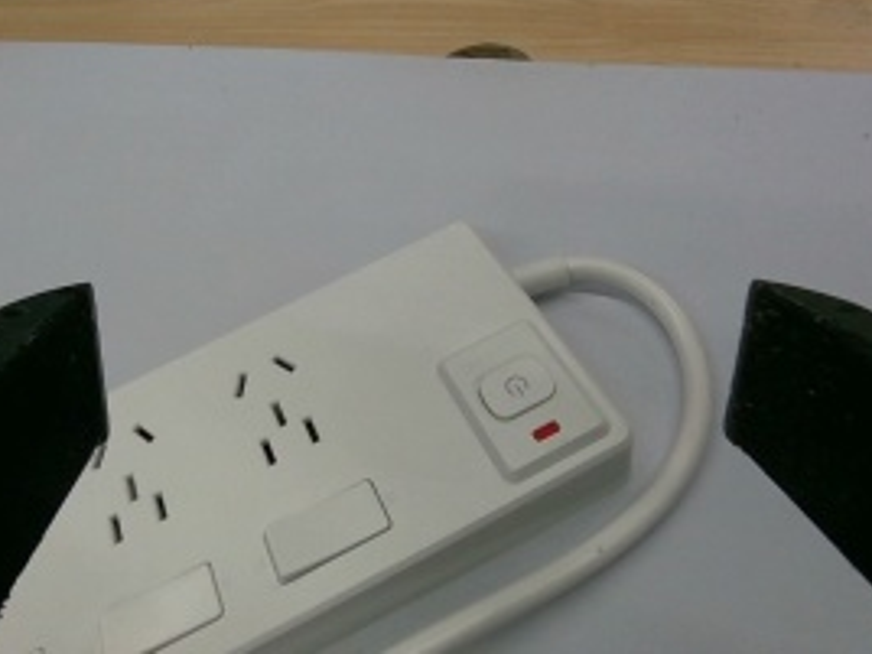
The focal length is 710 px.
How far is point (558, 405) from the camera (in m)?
0.17
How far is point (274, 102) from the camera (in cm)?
32.1
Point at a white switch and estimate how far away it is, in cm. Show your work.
Location: (317, 531)
Edge pixels: (270, 558), (378, 504)
Size in the image = sqrt((378 - 270)^2 + (558 - 504)^2) = 121 px
Physical size ≈ 2.8 cm
Distance = focal length * physical size / size in the image = 710 * 2.8 / 121 = 16.4 cm
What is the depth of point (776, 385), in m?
0.09
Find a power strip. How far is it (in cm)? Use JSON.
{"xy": [343, 450], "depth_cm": 18.2}
